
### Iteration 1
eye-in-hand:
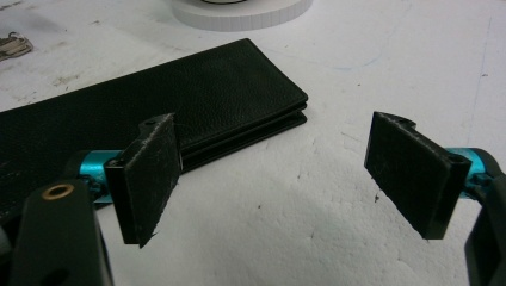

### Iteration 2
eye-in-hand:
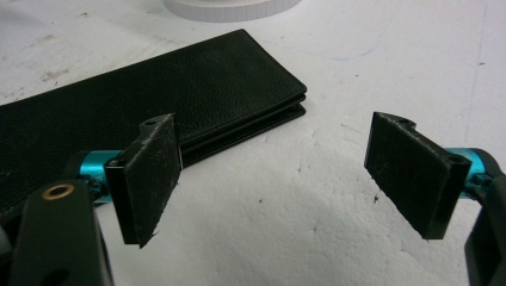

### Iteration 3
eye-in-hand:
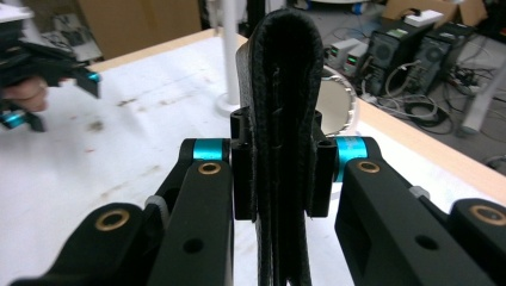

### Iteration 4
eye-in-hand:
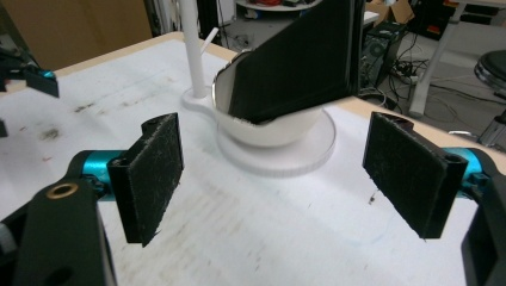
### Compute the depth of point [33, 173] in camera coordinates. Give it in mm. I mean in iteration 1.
132 millimetres

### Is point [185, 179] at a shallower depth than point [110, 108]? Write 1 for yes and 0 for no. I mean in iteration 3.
1

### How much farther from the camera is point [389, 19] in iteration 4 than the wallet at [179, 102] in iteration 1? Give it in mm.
1659 millimetres

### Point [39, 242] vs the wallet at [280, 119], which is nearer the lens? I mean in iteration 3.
The wallet at [280, 119]

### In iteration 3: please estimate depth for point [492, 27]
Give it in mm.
2008 millimetres

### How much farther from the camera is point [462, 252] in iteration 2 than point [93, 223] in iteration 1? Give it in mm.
55 millimetres

